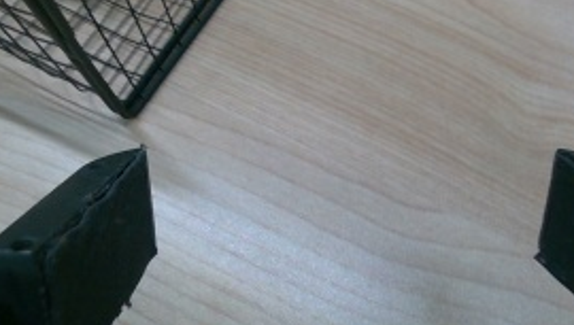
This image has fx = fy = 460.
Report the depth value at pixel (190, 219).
About 0.150 m
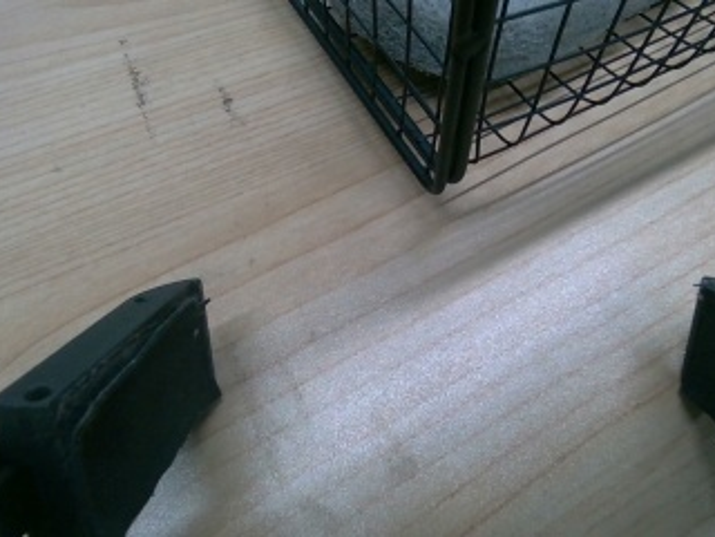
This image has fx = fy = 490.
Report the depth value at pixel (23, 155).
About 0.133 m
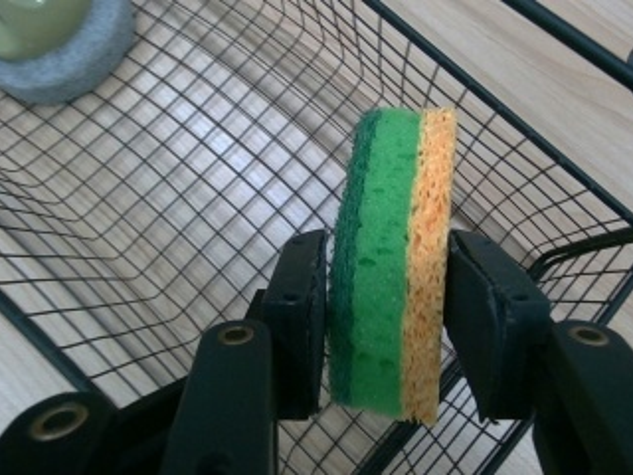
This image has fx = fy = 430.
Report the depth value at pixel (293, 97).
About 0.217 m
